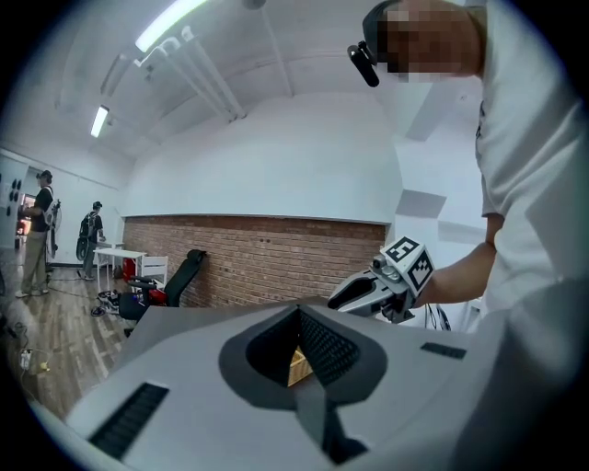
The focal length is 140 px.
(1) Which of the surface at [225, 161] and the surface at [392, 192] is at the greater distance from the camera?
1. the surface at [392, 192]
2. the surface at [225, 161]
Solution: 2
(2) How far does the surface at [178, 201] lie from the point of view of this shot?
1. 0.6 feet
2. 1.2 feet
3. 5.0 feet
4. 2.5 feet
Solution: 3
(3) Roughly how far is the surface at [298, 140] from the surface at [333, 227] in the actual scene?
1. 3.1 feet
2. 1.6 feet
Solution: 1
(4) the surface at [393, 268] vs the surface at [298, 140], which is further away
1. the surface at [393, 268]
2. the surface at [298, 140]
Solution: 2
(5) distance camera the surface at [333, 227]
1. 12.5 feet
2. 8.6 feet
3. 4.0 feet
4. 5.9 feet
Solution: 3
(6) distance the surface at [225, 161] and the surface at [177, 276]
1. 1.0 feet
2. 2.2 feet
3. 0.5 feet
4. 4.7 feet
Solution: 4
(7) Depth to the surface at [177, 276], please.
1. 4.2 feet
2. 1.9 feet
Solution: 1
